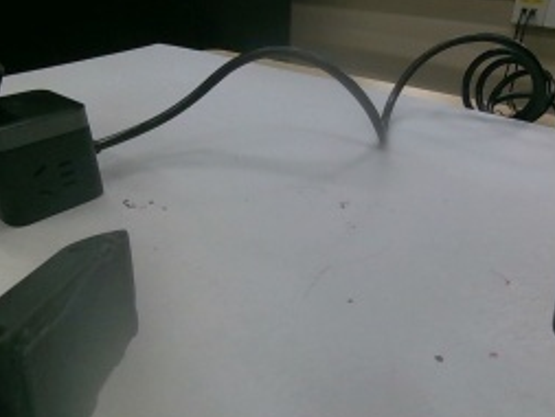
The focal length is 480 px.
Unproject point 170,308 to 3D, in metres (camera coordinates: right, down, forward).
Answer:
(-0.046, 0.044, 0.209)

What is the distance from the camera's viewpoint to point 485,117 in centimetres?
40.8

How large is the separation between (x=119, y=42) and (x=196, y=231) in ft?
2.868

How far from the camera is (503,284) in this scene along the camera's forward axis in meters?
0.217

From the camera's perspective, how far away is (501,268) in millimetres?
227

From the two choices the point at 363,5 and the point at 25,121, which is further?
the point at 363,5

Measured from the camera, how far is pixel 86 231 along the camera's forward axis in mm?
264

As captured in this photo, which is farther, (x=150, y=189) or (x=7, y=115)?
(x=150, y=189)

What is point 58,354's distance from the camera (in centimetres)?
6.3

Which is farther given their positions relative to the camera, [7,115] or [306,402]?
[7,115]

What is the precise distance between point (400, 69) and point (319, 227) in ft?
4.784

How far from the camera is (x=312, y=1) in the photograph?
5.513 feet

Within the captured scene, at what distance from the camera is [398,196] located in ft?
0.956

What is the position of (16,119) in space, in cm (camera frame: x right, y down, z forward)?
(-13.4, -4.6, 25.2)

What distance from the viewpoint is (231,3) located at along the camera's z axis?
1.222m

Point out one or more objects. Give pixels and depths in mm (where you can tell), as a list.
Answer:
- cube (31, 159): 259 mm
- wall socket (549, 9): 1255 mm
- coil (507, 75)

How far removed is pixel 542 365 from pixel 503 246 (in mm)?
80

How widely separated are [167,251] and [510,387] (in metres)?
0.167
